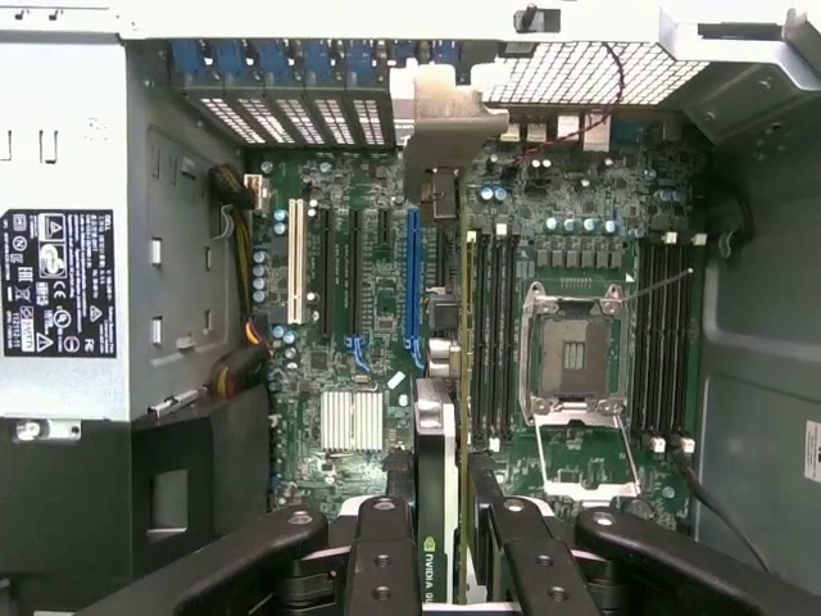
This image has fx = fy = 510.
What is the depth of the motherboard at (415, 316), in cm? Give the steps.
True size ≈ 31.5 cm
Endpoints: (256, 312), (697, 325)
Apparent size = √((697 − 256)² + (325 − 312)²) = 441 px
Depth = focal length × true size / apparent size = 510 × 31.5 / 441 = 36.4 cm
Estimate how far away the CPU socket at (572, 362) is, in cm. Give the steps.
True size ≈ 8.7 cm
Endpoints: (571, 420), (575, 297)
Apparent size = √((575 − 571)² + (420 − 297)²) = 123 px
Depth = focal length × true size / apparent size = 510 × 8.7 / 123 = 36.1 cm
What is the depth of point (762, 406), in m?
0.298
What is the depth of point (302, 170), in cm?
35.8
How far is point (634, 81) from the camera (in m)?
0.275
